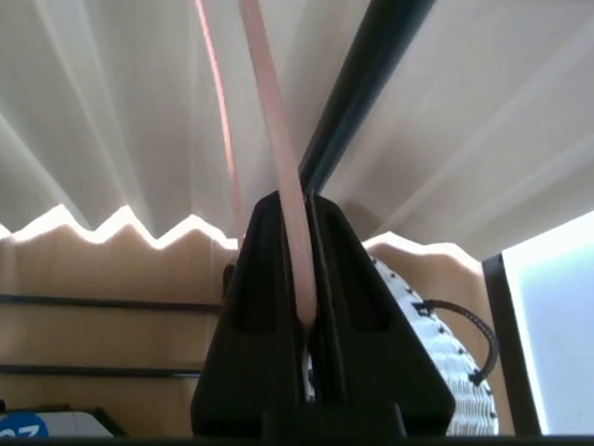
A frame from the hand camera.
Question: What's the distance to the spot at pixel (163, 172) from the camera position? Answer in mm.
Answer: 797 millimetres or so.

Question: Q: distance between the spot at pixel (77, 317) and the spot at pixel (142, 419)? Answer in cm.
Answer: About 27.4 centimetres apart.

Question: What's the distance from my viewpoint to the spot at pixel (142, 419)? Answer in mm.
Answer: About 864 millimetres from the camera.

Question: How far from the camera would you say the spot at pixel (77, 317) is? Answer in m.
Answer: 0.896 metres, roughly.

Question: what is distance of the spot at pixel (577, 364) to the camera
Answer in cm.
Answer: It's about 92.2 centimetres away.

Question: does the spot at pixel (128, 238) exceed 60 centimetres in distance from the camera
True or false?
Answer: True.

